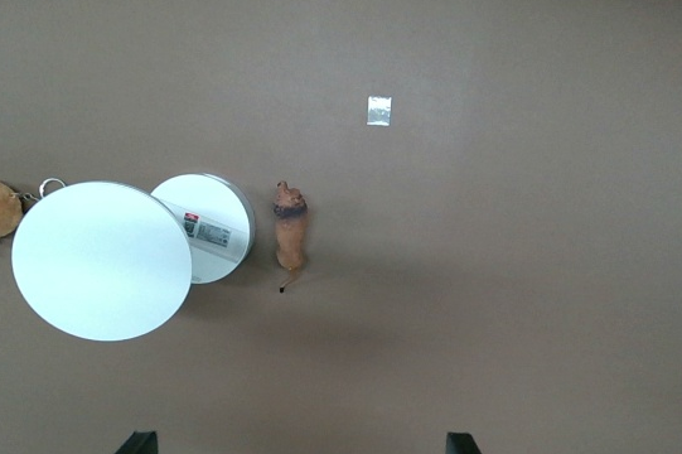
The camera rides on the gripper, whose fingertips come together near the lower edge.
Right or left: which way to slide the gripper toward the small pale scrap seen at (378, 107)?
right
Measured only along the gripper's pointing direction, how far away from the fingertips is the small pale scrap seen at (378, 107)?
38.0 cm
